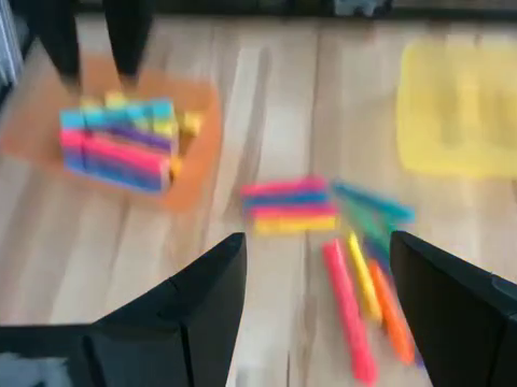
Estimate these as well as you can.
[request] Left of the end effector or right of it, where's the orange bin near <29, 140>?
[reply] Left
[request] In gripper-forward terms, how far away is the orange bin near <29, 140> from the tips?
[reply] 25.3 centimetres
